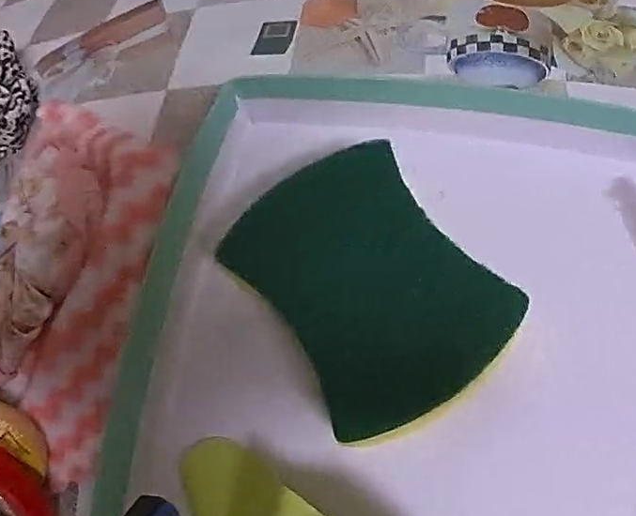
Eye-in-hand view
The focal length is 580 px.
Depth estimate for the green-and-yellow sponge at 375,291, please.
18.5 cm

